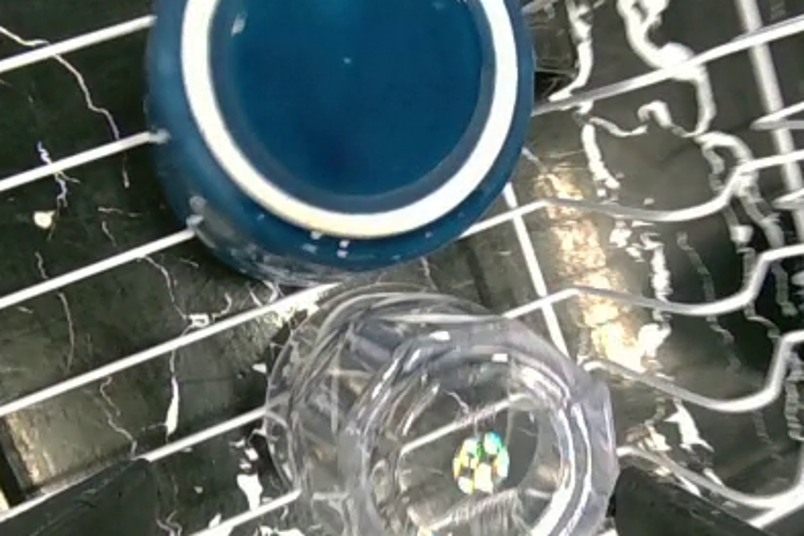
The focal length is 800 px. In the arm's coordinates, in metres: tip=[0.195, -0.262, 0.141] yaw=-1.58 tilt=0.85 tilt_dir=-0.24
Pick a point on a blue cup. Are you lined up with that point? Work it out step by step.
Blue cup: at (342, 66)
Where the gripper would land, going straight down: (361, 470)
Gap right in the picture ~ -0.005 m
Gap up in the picture ~ 0.085 m
Picture right, in the arm's axes = (cos(yaw), sin(yaw)) = (cos(-1.58), sin(-1.58)) = (-0.009, -1.000)
Picture up, in the arm's axes = (-sin(yaw), cos(yaw)) = (1.000, -0.009)
Move = gap right * picture right + gap up * picture up = -0.005 * (-0.009, -1.000) + 0.085 * (1.000, -0.009) = (0.085, 0.004) m
Goal = tip + move = (0.195, -0.262) + (0.085, 0.004) = (0.280, -0.258) m
Distance to move = sqrt(0.085**2 + 0.004**2) = 0.085 m
Lined up (within 0.02 m)? 0.085 >= 0.02, so no
